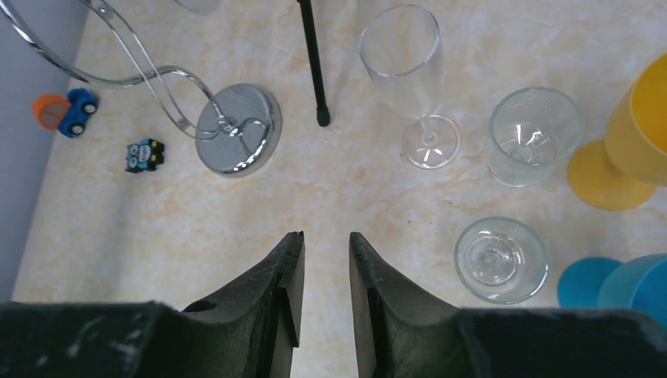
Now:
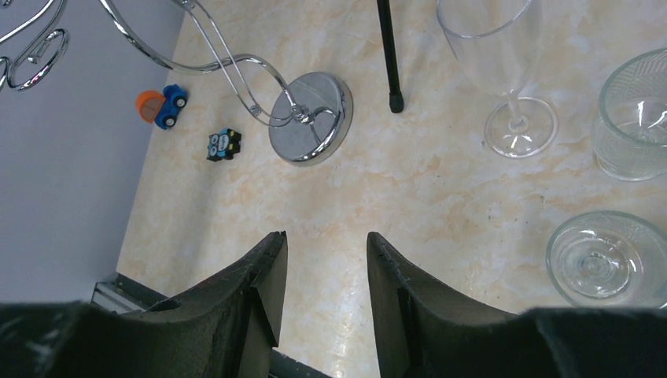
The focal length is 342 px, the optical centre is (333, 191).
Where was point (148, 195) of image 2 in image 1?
[53, 211]
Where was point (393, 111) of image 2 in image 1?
[320, 124]
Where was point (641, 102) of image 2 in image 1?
[519, 125]
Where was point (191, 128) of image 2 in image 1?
[104, 137]
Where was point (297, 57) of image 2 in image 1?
[223, 66]
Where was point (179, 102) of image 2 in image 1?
[88, 108]
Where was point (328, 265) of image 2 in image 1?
hidden
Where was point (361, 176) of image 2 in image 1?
[292, 186]
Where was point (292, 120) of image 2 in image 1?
[221, 133]
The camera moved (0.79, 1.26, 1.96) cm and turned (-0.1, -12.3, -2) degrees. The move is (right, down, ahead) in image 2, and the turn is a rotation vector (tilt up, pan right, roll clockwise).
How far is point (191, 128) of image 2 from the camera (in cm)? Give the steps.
In image 1: (104, 137)
Lens distortion: small
Without the rotation = (104, 137) rotated by (0.1, 12.3, 2) degrees = (200, 136)
Disparity in x = 200 - 191 = 9 px, too small to triangulate
Estimated depth ≈ 70.3 cm
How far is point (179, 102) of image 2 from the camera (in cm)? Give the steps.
In image 1: (88, 108)
Lens distortion: small
Without the rotation = (88, 108) rotated by (0.1, 12.3, 2) degrees = (188, 111)
Disparity in x = 188 - 179 = 9 px, too small to triangulate
Estimated depth ≈ 72.7 cm
